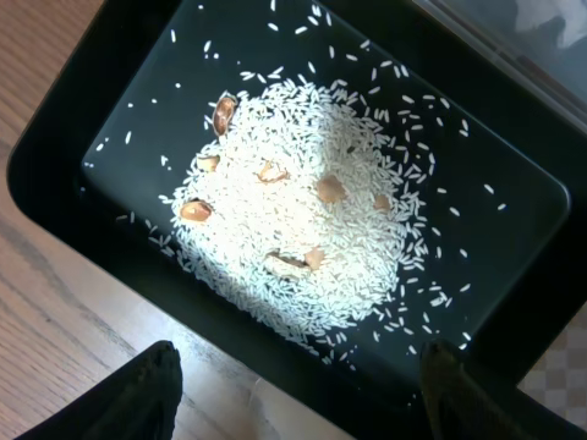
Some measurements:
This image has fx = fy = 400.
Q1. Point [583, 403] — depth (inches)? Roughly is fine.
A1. 9

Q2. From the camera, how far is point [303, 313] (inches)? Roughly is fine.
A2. 9

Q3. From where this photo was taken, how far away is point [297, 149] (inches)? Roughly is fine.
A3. 9

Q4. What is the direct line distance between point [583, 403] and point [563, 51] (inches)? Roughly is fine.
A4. 8

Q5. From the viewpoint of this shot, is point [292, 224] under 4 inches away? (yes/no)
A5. no

